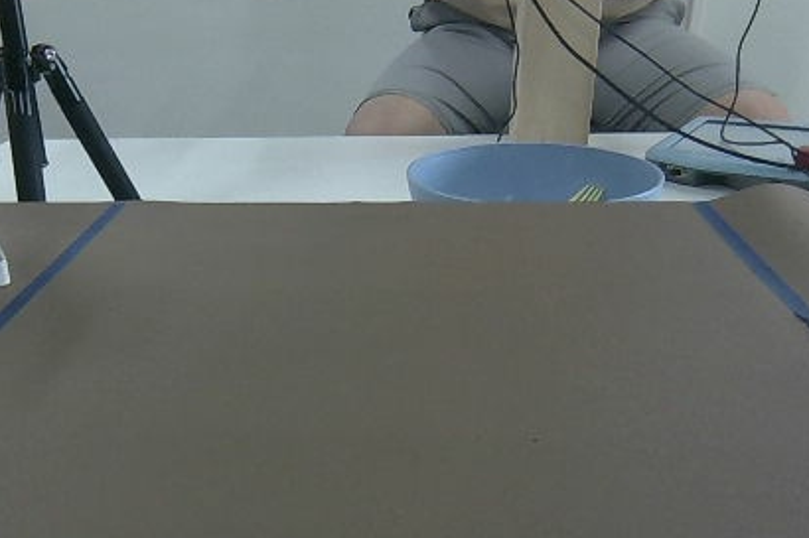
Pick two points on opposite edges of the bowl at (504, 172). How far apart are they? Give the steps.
True size ≈ 19.8 cm
Edges: (407, 172), (661, 172)
Size in the image = 661 - 407 = 254 px
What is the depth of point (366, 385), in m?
0.40
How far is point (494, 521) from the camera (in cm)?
30.7
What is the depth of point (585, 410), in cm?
37.1
